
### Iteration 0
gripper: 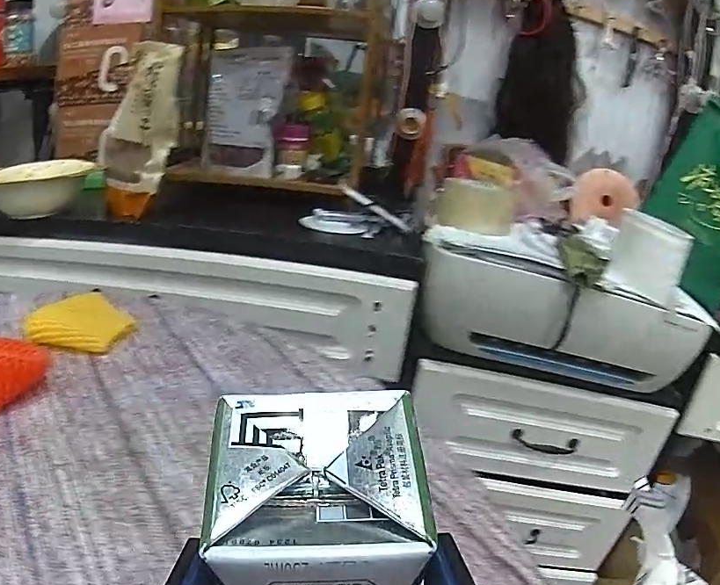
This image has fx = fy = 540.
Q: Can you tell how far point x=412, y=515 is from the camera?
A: ~3.6 inches
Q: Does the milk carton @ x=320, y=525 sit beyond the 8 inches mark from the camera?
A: No

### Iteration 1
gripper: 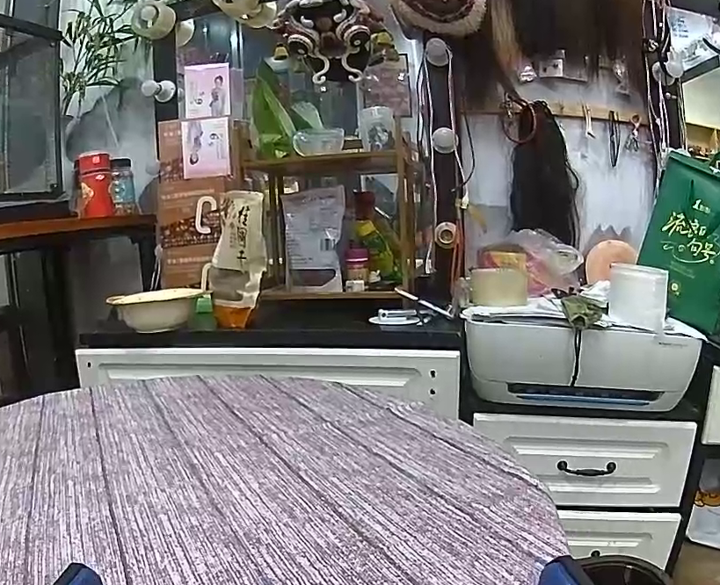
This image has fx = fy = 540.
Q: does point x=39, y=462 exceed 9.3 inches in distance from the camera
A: Yes
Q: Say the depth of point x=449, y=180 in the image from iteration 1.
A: ~46.9 inches
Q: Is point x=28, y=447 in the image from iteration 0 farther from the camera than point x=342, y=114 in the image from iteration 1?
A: No
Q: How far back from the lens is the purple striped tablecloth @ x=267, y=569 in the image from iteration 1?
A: ~12.5 inches
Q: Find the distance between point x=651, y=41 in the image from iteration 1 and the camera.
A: ~40.9 inches
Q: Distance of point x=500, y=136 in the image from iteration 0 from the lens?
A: ~38.7 inches
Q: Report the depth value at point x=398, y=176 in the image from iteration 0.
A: ~38.7 inches
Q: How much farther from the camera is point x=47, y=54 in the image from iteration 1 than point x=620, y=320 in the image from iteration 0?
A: 20.4 inches
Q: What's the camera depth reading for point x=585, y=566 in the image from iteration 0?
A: ~32.9 inches
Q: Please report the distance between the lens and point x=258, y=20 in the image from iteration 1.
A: ~49.3 inches
